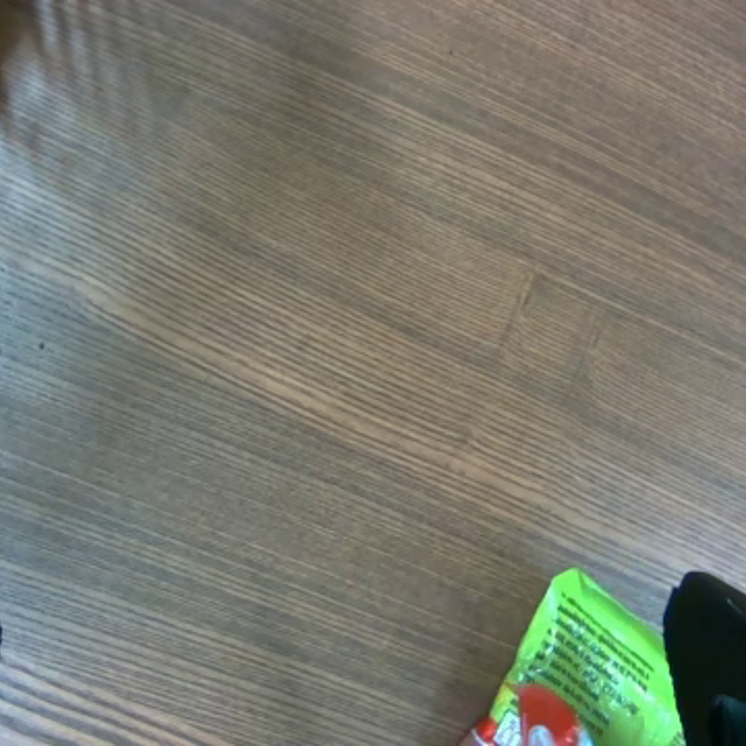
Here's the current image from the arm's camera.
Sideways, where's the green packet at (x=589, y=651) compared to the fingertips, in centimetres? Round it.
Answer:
right by 10 centimetres
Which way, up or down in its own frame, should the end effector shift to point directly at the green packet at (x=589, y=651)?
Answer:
down
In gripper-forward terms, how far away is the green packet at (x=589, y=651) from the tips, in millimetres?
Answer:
around 113 millimetres
